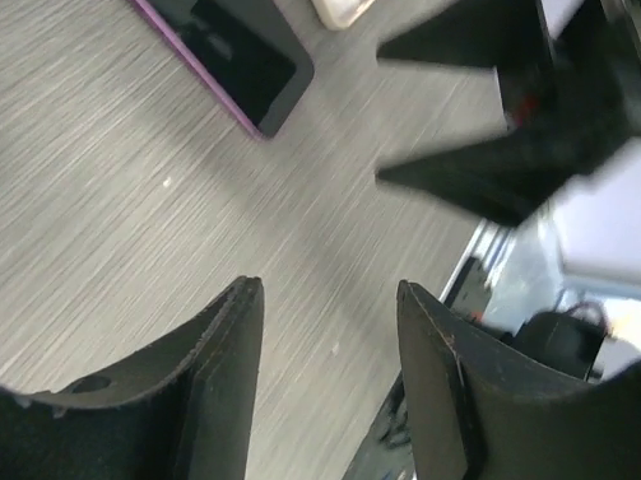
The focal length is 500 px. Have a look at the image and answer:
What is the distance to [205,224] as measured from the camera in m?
0.29

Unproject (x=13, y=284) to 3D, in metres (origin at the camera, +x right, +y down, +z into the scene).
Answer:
(-0.134, 0.019, 0.223)

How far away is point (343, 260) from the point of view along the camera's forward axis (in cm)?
38.7

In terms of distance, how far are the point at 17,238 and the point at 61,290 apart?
1.24 inches

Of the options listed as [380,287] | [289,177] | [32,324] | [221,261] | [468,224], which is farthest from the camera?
[468,224]

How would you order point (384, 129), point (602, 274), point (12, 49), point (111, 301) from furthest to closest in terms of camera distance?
point (602, 274) → point (384, 129) → point (111, 301) → point (12, 49)

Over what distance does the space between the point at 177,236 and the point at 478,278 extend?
1.210 feet

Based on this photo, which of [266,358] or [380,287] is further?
[380,287]

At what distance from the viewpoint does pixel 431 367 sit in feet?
0.31

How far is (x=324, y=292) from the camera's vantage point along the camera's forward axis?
37.5cm

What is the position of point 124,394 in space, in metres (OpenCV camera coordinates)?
(-0.024, 0.019, 0.063)

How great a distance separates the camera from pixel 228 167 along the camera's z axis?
29.7cm

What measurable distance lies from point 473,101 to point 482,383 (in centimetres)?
48.8

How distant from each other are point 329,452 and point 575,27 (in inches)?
13.56

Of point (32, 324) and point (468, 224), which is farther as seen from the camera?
point (468, 224)

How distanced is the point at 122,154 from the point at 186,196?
4.2 cm

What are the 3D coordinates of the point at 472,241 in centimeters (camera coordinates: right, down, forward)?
(16.7, 0.1, 54.4)

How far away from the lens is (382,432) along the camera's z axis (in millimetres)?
457

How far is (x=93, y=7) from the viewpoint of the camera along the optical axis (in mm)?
230

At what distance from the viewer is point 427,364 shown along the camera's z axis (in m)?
0.10

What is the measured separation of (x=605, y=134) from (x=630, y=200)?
53.9 cm

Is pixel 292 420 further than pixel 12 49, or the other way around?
pixel 292 420

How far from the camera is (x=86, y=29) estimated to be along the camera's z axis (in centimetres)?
22.9
